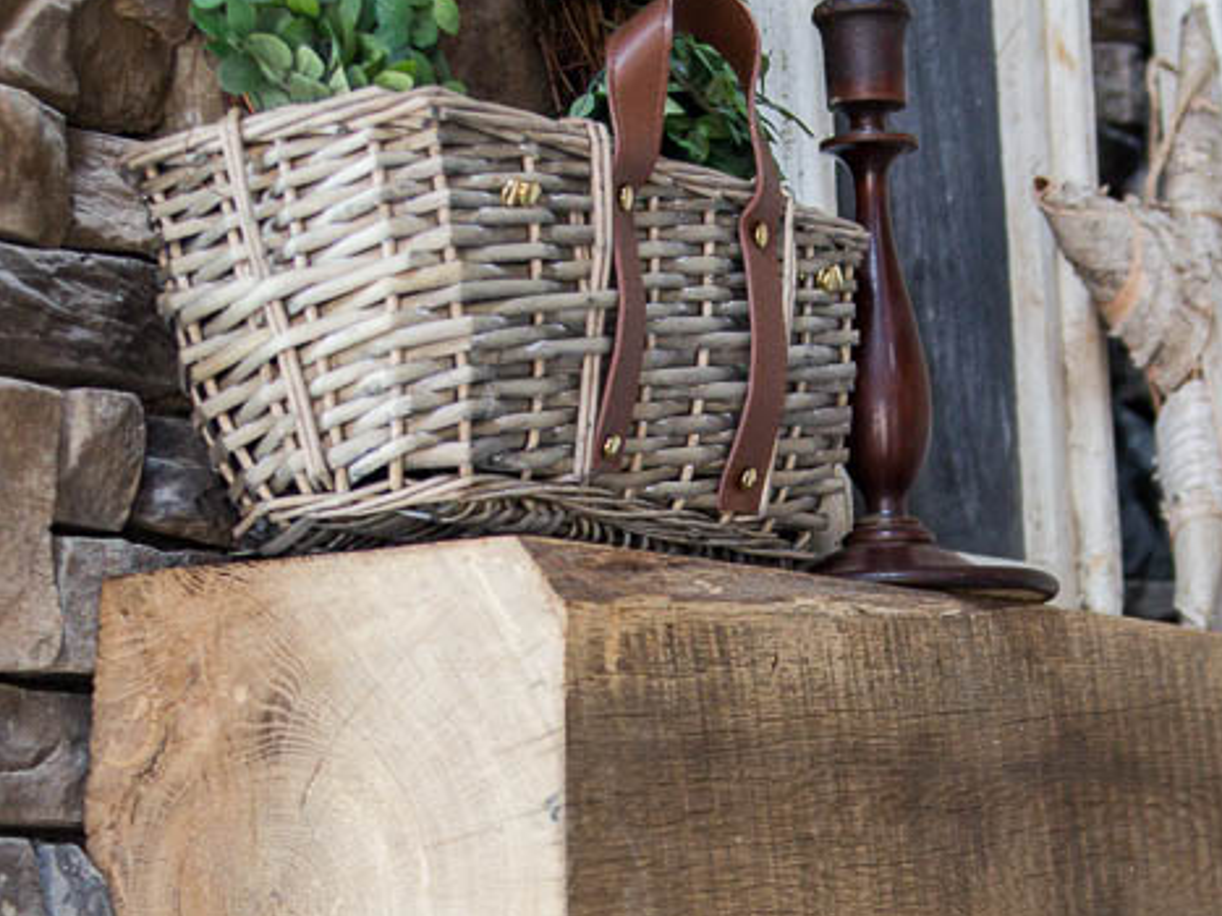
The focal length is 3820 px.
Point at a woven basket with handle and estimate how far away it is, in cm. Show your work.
Pixel: (511, 317)
Endpoints: (166, 281), (851, 349)
Apparent span = sqrt((851 - 166)**2 + (349 - 281)**2) = 688 px
Actual span ~ 34.7 cm
Distance from the camera = focal length * actual span / apparent span = 3820 * 34.7 / 688 = 192.7 cm
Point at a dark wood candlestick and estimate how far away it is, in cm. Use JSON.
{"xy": [890, 325], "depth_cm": 214.7}
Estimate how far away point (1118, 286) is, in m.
2.39
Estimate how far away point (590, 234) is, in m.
1.92
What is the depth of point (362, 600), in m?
1.87
